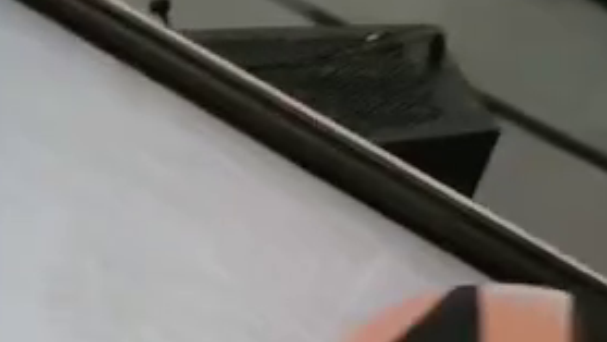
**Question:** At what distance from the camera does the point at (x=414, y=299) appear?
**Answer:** Approximately 351 mm.

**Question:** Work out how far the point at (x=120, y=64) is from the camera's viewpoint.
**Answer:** Approximately 473 mm.

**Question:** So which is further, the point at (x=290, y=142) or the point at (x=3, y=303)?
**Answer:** The point at (x=290, y=142).

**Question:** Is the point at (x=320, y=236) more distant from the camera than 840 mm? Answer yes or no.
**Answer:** No.

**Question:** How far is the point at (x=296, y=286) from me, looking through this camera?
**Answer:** Approximately 355 mm.

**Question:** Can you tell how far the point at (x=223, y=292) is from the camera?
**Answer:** Approximately 350 mm.

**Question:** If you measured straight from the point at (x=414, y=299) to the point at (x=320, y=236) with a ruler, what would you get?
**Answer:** Approximately 62 mm.

